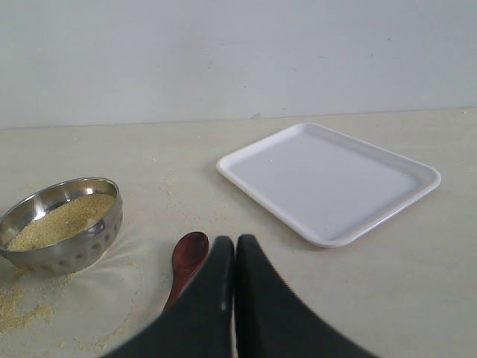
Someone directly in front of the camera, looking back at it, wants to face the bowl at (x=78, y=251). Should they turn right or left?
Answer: right
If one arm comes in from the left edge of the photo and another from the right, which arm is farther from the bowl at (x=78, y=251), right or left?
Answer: right
